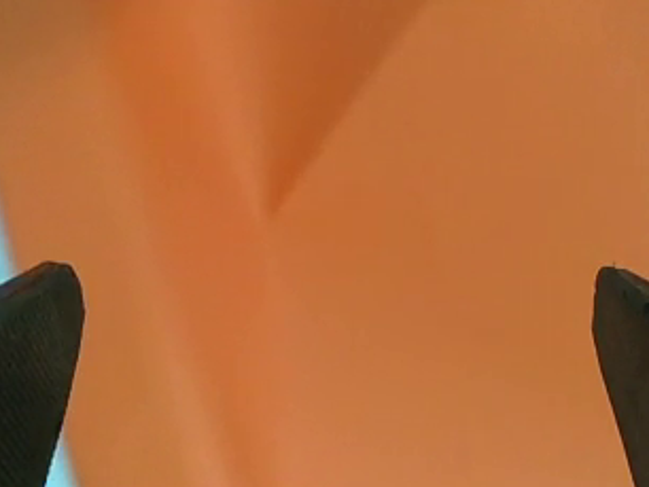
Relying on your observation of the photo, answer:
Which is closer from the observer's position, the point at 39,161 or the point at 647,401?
the point at 647,401

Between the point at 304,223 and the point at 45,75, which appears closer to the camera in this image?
the point at 45,75

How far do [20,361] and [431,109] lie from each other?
8.41 inches

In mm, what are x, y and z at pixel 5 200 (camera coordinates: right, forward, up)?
(-105, 272, 15)

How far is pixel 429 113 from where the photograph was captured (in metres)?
0.308

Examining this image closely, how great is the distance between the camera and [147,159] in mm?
287

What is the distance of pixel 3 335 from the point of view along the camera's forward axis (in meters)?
0.118

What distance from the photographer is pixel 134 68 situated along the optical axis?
285 mm

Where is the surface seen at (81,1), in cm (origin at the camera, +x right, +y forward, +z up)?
(-8.3, 27.8, 8.3)

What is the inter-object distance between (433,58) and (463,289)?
88mm

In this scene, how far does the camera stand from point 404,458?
1.027 feet

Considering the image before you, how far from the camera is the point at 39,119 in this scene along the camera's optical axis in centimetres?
27.5

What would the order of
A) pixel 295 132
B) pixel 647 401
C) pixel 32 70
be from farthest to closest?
pixel 295 132 > pixel 32 70 > pixel 647 401

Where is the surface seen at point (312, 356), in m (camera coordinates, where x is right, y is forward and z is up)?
(-0.004, 0.306, -0.041)

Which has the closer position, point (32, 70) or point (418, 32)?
point (32, 70)

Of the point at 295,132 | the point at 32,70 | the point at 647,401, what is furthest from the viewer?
the point at 295,132

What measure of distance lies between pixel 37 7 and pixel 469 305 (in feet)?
0.618

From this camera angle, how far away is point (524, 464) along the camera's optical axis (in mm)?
331

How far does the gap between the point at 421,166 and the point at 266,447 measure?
0.117 meters

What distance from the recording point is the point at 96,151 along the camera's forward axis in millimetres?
282

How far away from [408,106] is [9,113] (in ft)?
0.460

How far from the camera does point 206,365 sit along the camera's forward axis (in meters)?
0.297

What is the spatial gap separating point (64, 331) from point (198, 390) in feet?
0.514
